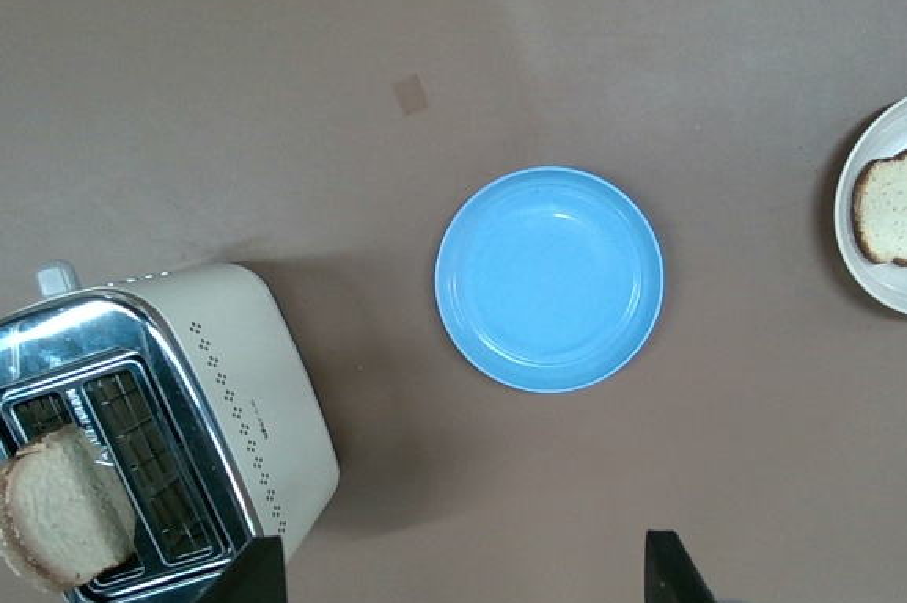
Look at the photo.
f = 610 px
Along the tool axis, the toaster sits beyond the tool tip by 228 mm.
For the fingertips to be even with the blue plate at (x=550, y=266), the arm must advance 387 mm.
To line the gripper up with the blue plate, it needs to move 48 mm to the right.
